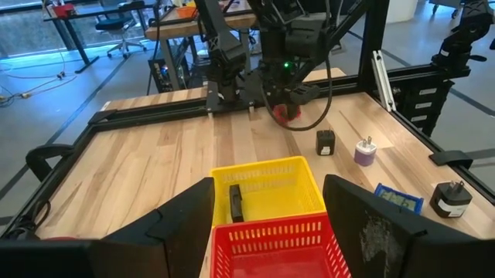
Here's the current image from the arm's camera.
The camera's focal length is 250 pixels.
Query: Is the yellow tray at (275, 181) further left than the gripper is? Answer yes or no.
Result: no
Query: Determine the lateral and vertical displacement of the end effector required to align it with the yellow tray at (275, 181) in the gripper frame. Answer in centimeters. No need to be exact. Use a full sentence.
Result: The alignment correction needed for the yellow tray at (275, 181) in the tool frame is 3 cm right and 15 cm down.
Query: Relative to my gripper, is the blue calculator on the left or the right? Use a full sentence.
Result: The blue calculator is positioned to the gripper's right.
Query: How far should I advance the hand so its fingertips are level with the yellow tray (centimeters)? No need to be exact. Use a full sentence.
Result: For the fingertips to be even with the yellow tray, the arm must advance 27 cm.
